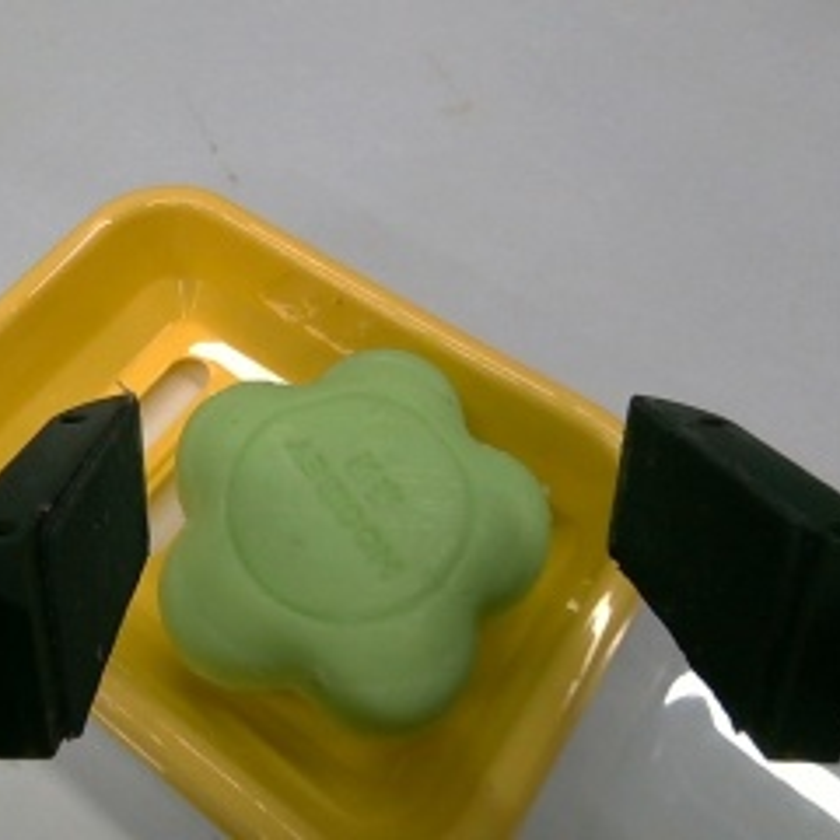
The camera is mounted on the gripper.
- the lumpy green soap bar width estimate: 5.8 cm.
